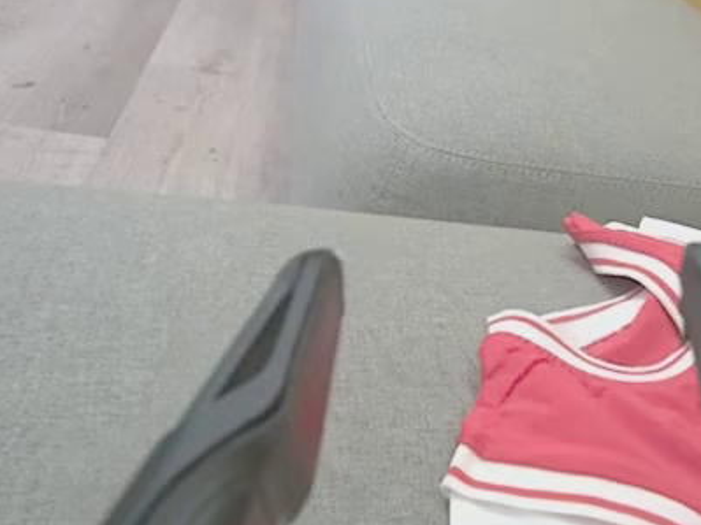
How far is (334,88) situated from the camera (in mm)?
791

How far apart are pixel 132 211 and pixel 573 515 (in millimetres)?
254

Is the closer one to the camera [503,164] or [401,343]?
[401,343]

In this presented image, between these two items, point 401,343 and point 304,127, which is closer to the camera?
point 401,343

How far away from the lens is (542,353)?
0.31 meters

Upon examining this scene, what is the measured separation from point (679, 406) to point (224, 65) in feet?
4.52

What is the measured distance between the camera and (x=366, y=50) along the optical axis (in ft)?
2.58

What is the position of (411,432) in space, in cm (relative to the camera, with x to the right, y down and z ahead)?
(2.2, 5.8, 29.8)

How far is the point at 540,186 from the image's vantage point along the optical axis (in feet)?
2.08

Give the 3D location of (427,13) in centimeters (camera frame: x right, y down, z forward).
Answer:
(7.6, -24.8, 84.0)

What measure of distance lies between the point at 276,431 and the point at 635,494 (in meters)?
0.21

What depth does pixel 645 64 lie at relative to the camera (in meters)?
0.79

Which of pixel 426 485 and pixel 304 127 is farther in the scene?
pixel 304 127

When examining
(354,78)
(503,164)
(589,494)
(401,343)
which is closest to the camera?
(589,494)

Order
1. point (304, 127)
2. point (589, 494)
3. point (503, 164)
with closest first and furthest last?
point (589, 494), point (503, 164), point (304, 127)

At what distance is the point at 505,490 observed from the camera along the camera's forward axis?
0.27 m

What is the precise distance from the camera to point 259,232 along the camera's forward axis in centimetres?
41.9

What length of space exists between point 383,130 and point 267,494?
59.4 centimetres

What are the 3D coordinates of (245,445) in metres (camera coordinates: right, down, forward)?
(-0.009, 0.016, 0.081)

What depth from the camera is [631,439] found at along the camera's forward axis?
0.29 metres

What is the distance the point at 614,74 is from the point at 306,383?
72.5 centimetres

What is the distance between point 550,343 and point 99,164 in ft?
3.22

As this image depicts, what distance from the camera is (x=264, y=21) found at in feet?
6.01
